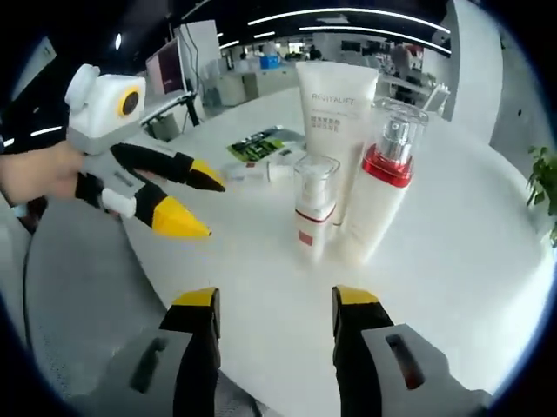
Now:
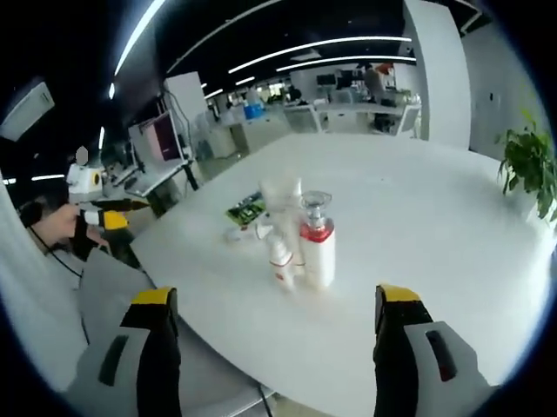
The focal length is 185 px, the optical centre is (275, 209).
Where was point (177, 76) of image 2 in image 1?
[192, 23]
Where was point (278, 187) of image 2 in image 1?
[335, 83]
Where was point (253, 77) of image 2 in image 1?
[273, 32]
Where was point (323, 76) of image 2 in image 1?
[348, 43]
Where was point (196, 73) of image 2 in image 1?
[213, 21]
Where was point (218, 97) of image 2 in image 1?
[233, 48]
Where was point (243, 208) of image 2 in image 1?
[250, 144]
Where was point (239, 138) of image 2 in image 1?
[251, 89]
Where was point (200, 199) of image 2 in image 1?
[199, 134]
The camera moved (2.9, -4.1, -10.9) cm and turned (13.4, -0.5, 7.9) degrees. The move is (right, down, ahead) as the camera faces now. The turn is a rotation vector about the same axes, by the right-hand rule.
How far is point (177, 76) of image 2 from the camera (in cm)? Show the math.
Same point in image 1: (192, 23)
Lens distortion: too large to triangulate
Depth by eye ≈ 331.5 cm
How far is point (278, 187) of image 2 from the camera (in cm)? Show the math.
Same point in image 1: (335, 83)
Lens distortion: too large to triangulate
Depth by eye ≈ 22.9 cm
